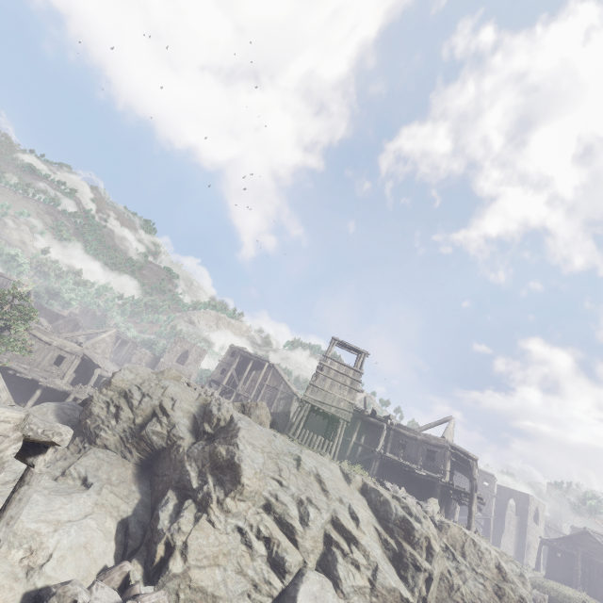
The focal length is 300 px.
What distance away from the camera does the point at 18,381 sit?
24781mm

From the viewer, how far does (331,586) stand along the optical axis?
35.5ft

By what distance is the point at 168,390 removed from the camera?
15570mm

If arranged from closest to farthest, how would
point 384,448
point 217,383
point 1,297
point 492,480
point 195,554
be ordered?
point 195,554, point 1,297, point 384,448, point 217,383, point 492,480

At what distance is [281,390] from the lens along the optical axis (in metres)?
41.8

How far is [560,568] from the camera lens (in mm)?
42000

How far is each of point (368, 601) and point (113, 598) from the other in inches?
355

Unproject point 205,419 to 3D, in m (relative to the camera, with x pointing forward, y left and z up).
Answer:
(14.59, 4.63, -5.72)

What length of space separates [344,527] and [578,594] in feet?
119

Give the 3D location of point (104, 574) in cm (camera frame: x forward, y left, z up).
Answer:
(897, 587, -811)

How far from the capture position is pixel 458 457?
2670 cm

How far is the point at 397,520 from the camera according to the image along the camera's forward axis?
13.7 meters

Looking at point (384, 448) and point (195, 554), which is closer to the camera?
point (195, 554)

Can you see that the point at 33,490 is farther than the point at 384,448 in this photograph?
No

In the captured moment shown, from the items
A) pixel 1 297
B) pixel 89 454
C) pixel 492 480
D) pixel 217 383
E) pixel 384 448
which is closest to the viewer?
pixel 89 454

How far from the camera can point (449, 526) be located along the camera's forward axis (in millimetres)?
15672

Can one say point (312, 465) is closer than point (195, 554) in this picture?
No

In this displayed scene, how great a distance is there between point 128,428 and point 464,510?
2224 inches

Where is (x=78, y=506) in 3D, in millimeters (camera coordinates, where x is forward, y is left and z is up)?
(10344, 7645, -7031)

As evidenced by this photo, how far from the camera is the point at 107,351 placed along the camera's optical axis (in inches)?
1298

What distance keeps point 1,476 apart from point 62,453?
2479 millimetres

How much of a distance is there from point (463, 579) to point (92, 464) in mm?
17118

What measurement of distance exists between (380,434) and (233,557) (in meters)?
18.2
